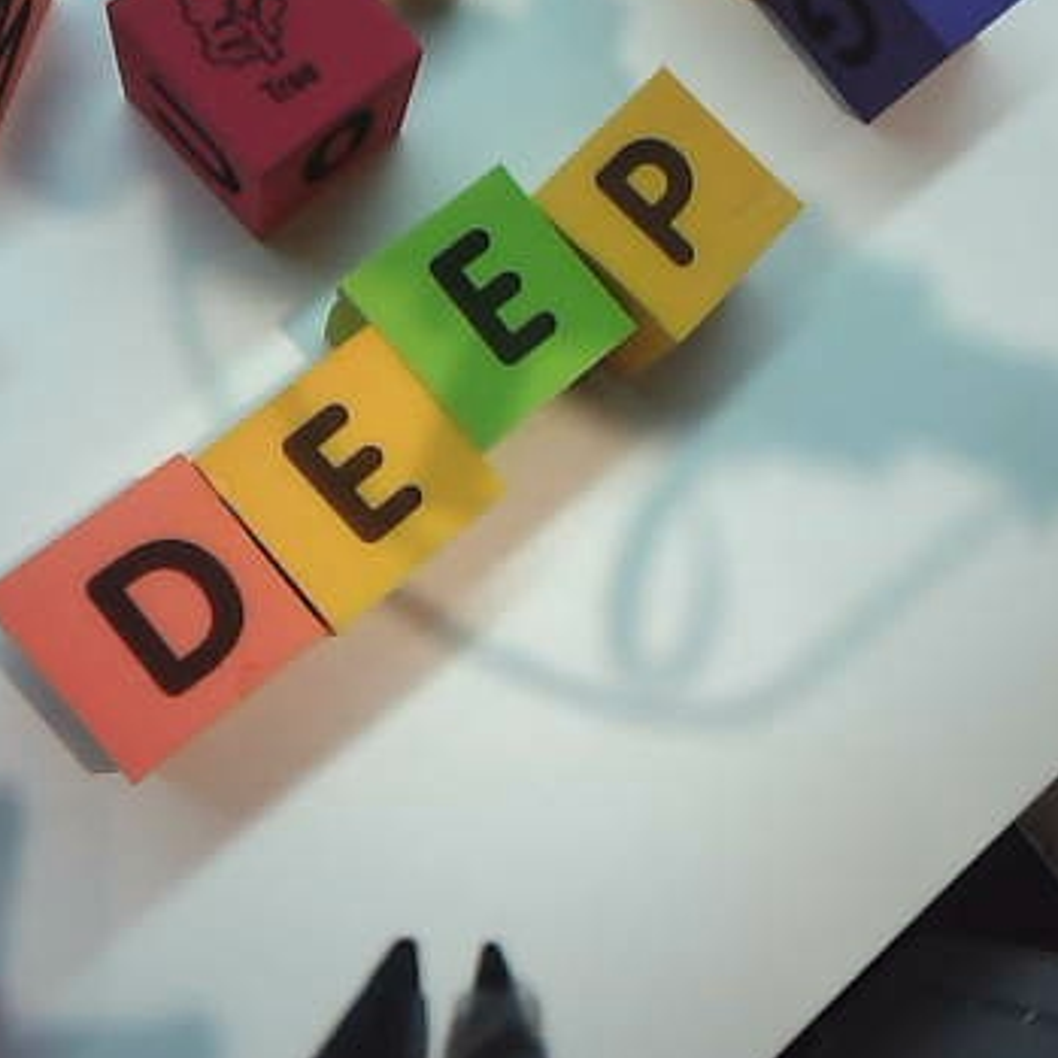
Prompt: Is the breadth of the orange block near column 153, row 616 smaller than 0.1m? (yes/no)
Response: Yes

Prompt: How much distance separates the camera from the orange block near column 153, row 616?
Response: 29.0cm

